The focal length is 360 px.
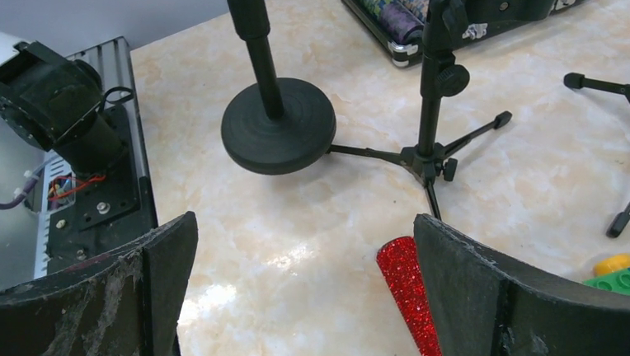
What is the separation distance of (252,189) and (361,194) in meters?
0.119

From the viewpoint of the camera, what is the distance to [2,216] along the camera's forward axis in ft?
1.400

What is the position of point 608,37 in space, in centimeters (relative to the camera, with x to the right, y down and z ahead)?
(36.5, -17.5, 43.5)

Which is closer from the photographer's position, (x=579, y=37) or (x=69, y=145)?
(x=69, y=145)

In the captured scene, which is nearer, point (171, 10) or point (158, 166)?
point (158, 166)

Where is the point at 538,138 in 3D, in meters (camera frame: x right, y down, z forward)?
(0.233, -0.042, 0.368)

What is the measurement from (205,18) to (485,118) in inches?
21.17

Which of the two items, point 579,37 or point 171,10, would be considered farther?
point 171,10

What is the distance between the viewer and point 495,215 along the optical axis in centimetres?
32.7

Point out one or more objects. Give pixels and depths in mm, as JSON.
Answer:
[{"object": "red microphone", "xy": [406, 289], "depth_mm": 272}]

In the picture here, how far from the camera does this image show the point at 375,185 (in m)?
0.367

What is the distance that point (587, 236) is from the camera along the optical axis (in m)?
0.302

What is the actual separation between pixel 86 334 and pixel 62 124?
34.9 centimetres

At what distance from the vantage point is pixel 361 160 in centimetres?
39.0

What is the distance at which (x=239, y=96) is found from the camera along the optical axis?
35.5 centimetres

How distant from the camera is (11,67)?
0.332 m

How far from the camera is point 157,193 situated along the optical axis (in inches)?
16.21

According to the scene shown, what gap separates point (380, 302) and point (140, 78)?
1.619 feet
